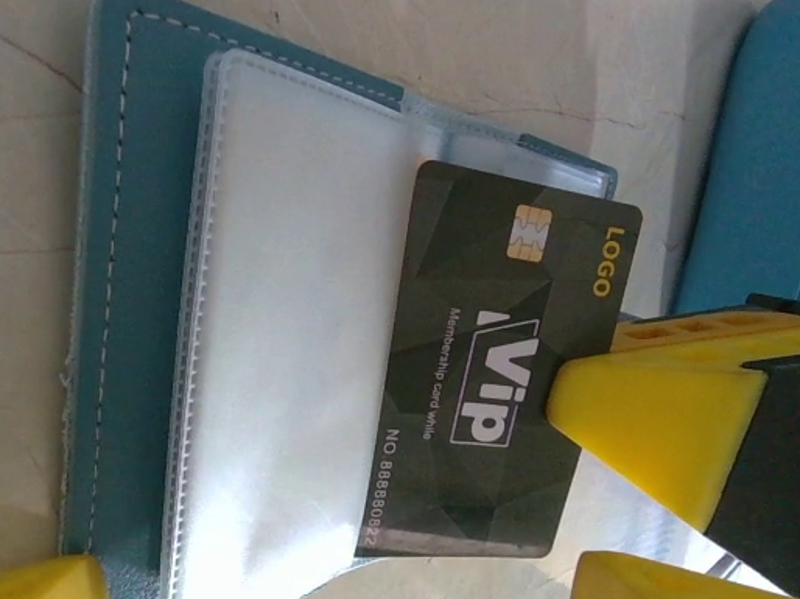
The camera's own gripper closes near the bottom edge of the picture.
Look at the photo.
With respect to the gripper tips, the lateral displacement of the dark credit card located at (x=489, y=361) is 1.3 in right.
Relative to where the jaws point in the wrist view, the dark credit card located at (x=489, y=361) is 0.5 in up.
